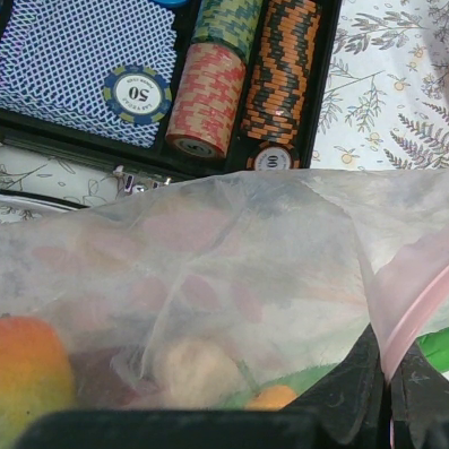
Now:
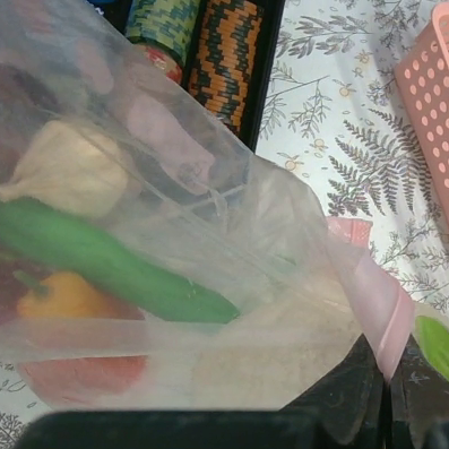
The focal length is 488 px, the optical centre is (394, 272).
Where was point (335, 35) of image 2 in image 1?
[389, 31]
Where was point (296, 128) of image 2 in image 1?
[352, 122]
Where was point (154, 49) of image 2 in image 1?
[220, 47]
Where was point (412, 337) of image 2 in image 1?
moved
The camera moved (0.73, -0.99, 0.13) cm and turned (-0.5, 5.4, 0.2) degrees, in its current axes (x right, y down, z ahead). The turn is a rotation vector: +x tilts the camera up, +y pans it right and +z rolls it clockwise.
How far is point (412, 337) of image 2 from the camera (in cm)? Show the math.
Match in image 1: it moved, so can't triangulate
Estimated depth ≈ 12.2 cm
